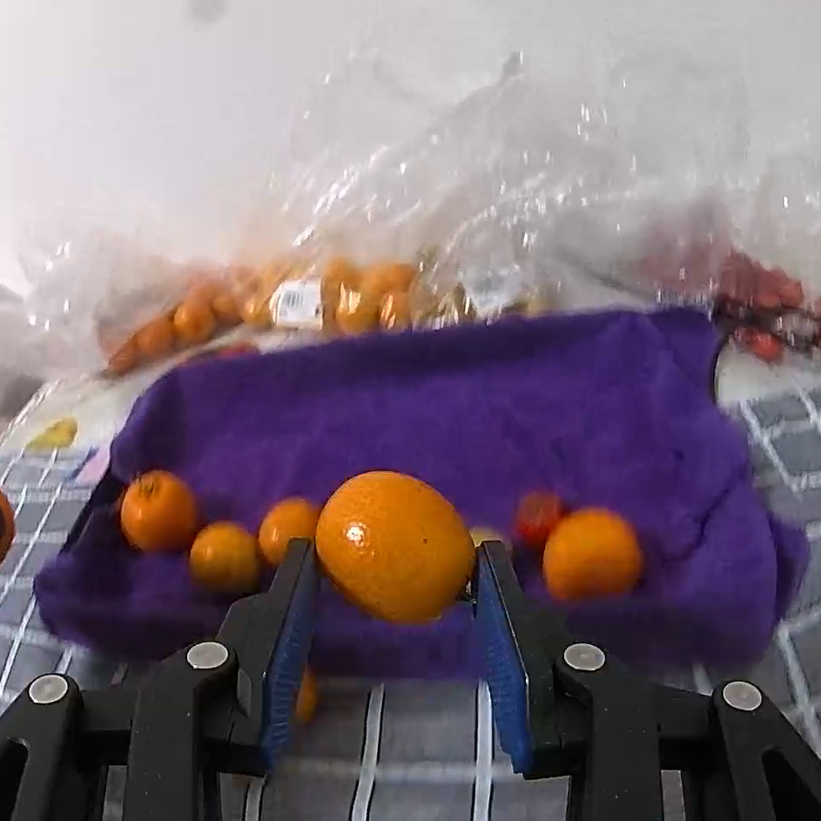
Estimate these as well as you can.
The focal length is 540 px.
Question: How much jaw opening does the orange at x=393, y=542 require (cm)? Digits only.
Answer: 3.4

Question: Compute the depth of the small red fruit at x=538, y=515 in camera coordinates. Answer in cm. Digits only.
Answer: 22.0

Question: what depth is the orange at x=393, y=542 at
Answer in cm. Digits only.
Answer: 10.4

